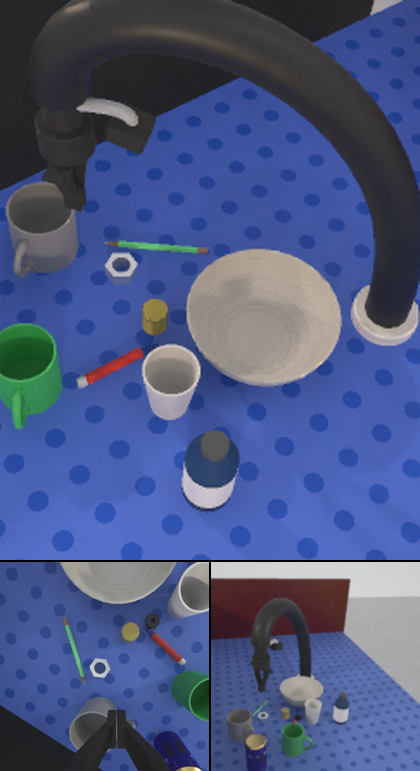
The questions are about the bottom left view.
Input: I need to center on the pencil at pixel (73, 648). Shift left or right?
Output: Easy: left.
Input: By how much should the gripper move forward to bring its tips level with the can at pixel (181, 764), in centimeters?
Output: 6.7 cm from the fingertips.
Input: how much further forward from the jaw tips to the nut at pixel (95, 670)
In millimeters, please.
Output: Something like 169 mm.
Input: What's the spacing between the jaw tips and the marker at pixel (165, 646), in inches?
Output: Around 8.3 in, I'd say.
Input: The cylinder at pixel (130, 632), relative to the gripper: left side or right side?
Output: I'm going with right.
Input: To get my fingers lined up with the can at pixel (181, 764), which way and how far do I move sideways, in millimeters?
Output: My estimate is 111 mm right.
